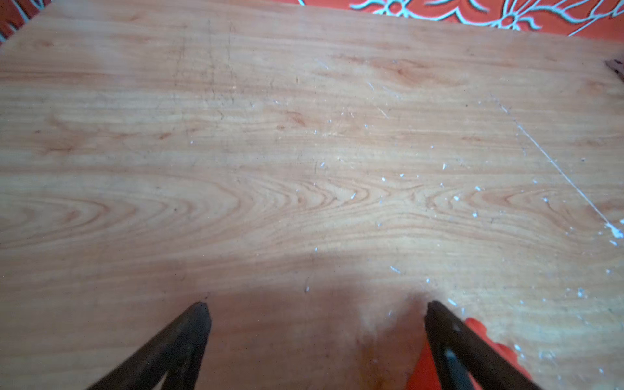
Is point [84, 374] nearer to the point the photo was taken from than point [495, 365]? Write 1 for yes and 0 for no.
0
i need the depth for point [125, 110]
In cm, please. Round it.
19
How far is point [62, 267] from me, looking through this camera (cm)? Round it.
13
